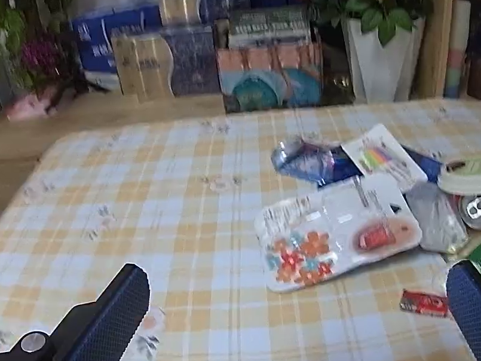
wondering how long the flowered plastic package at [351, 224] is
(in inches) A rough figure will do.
About 6 inches, I think.
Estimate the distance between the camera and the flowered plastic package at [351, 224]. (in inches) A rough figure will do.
Approximately 15 inches.
